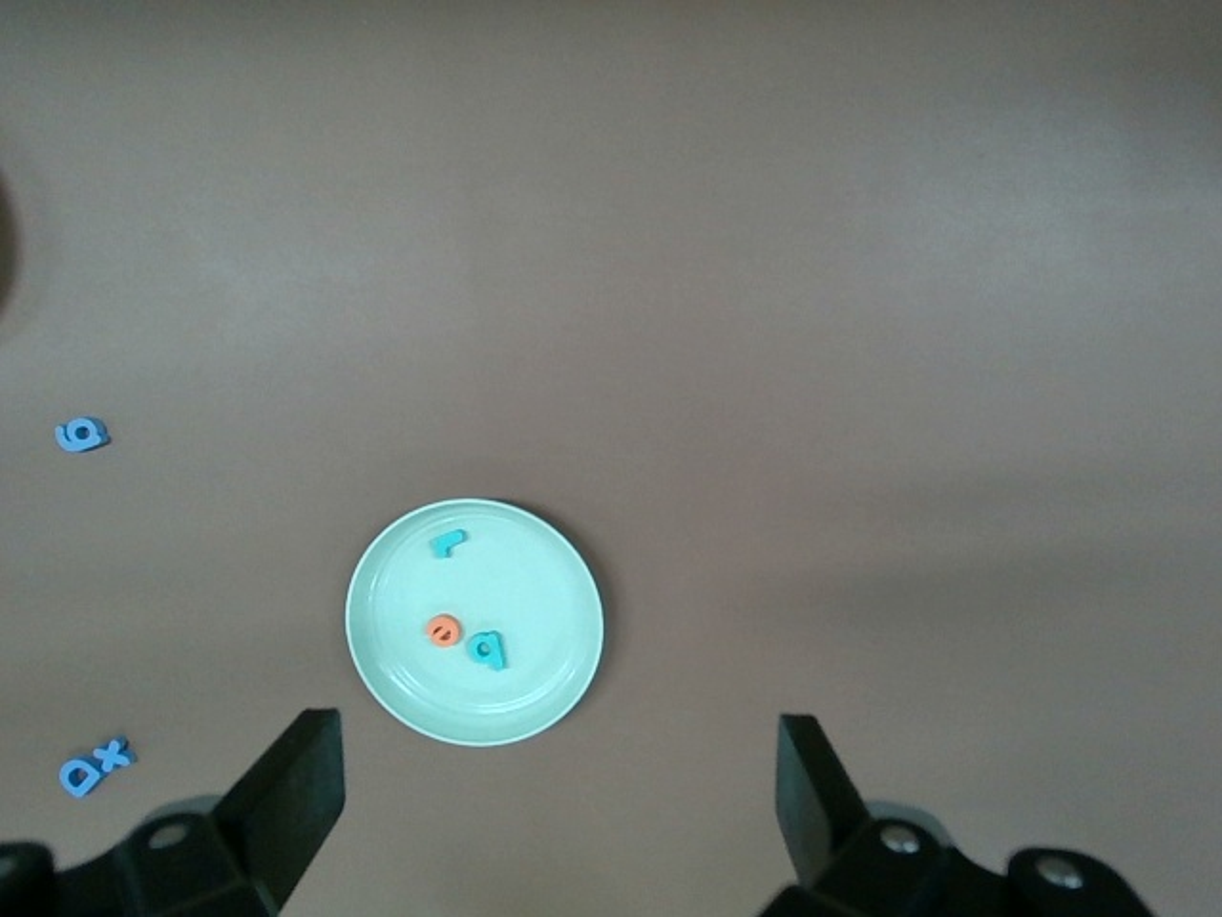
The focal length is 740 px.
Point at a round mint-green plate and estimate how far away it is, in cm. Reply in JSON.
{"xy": [516, 581], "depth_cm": 57.8}
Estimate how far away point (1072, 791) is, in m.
0.600
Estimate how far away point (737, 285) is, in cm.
54.6
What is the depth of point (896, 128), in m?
0.527
